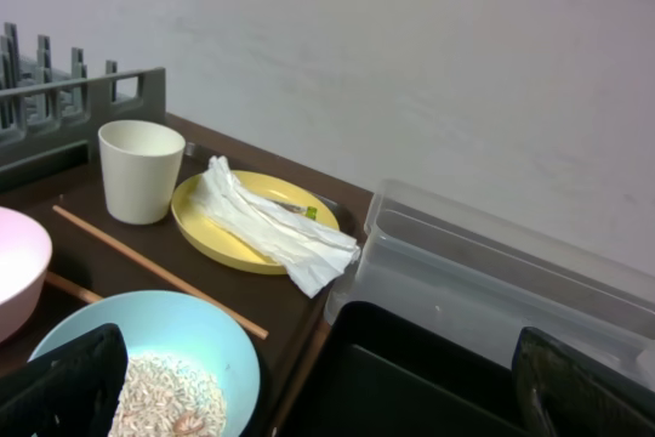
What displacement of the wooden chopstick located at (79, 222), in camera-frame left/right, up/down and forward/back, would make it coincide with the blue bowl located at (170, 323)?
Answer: right: 12.1 cm, down: 6.7 cm, back: 9.7 cm
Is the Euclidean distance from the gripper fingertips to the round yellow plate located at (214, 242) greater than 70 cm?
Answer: no
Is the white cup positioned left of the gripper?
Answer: yes
